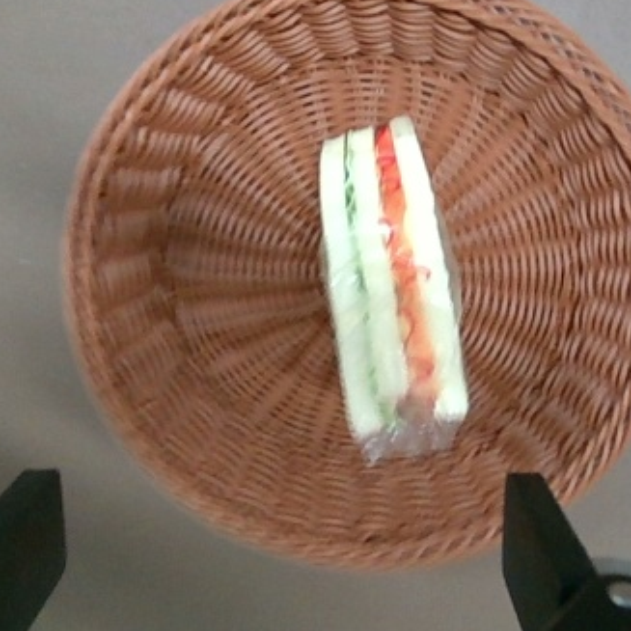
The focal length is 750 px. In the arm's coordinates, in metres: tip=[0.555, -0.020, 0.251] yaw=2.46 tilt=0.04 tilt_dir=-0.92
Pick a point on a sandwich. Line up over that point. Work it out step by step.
Sandwich: pixel (388, 292)
Where the gripper would land: (328, 313)
Gap right in the picture ≈ 0.025 m
Gap up in the picture ≈ 0.009 m
Picture right, in the arm's axes = (cos(yaw), sin(yaw)) = (cos(2.46), sin(2.46)) = (-0.777, 0.630)
Picture up, in the arm's axes = (-sin(yaw), cos(yaw)) = (-0.630, -0.777)
Move = gap right × picture right + gap up × picture up = 0.025 × (-0.777, 0.630) + 0.009 × (-0.630, -0.777) = (-0.025, 0.009) m
New position = tip + move = (0.555, -0.020) + (-0.025, 0.009) = (0.530, -0.011) m
Distance to move = √((-0.025)² + 0.009²) = 0.027 m
Already lined up (within 0.02 m)? 0.027 ≥ 0.02, so no
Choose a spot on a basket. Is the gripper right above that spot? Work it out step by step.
Basket: pixel (166, 159)
Where the gripper would land: (328, 313)
Gap right in the picture ≈ -0.085 m
Gap up in the picture ≈ 0.061 m
Picture right, in the arm's axes = (cos(yaw), sin(yaw)) = (cos(2.46), sin(2.46)) = (-0.777, 0.630)
Picture up, in the arm's axes = (-sin(yaw), cos(yaw)) = (-0.630, -0.777)
Move = gap right × picture right + gap up × picture up = -0.085 × (-0.777, 0.630) + 0.061 × (-0.630, -0.777) = (0.028, -0.101) m
New position = tip + move = (0.555, -0.020) + (0.028, -0.101) = (0.583, -0.121) m
Distance to move = √(0.028² + (-0.101)²) = 0.105 m
Lined up (within 0.02 m)? 0.105 ≥ 0.02, so no
